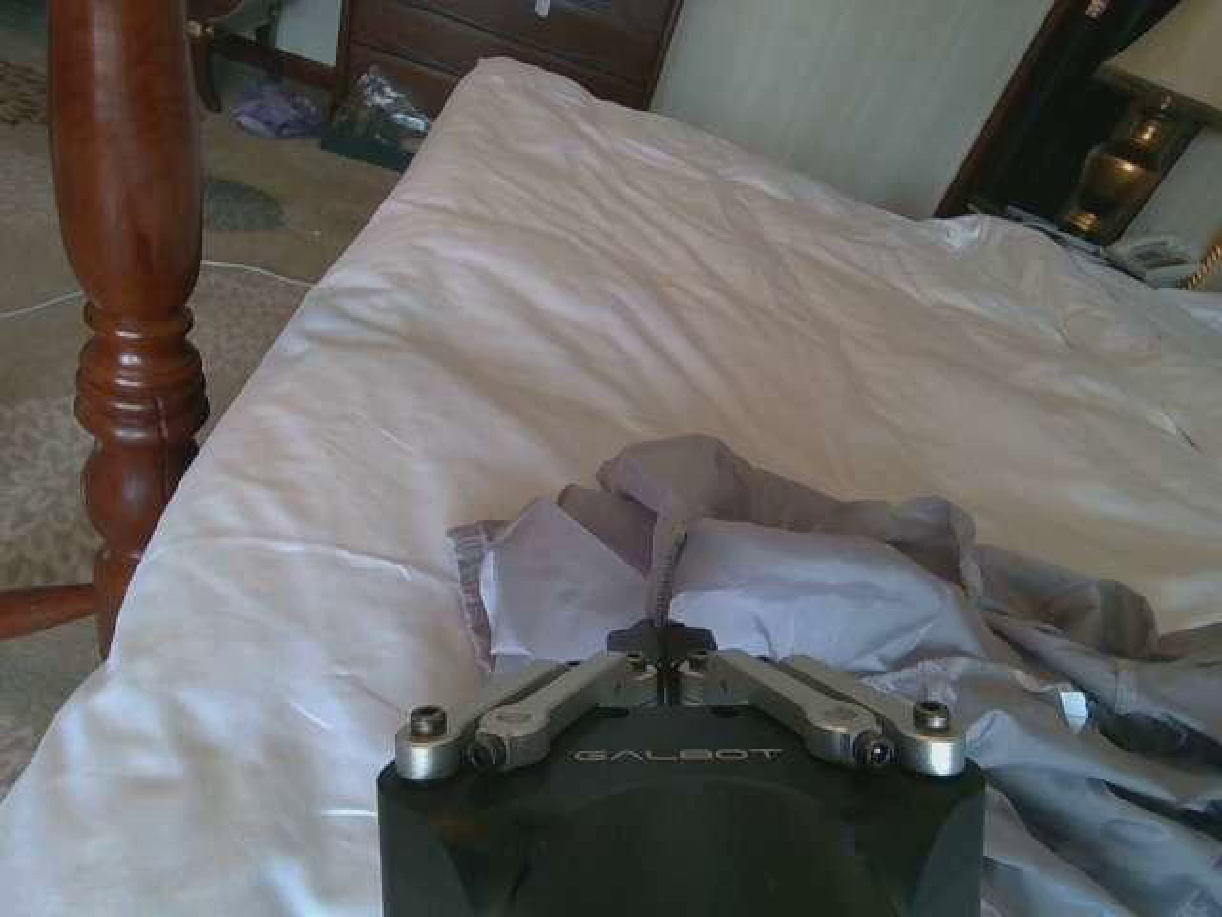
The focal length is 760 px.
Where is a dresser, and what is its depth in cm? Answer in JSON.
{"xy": [604, 42], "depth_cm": 277.2}
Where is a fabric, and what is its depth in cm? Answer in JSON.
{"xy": [583, 277], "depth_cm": 72.7}
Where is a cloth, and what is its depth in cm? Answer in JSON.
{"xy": [1079, 753], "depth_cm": 31.3}
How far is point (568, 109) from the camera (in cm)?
137.1
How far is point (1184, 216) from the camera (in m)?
2.351
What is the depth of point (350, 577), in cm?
35.3
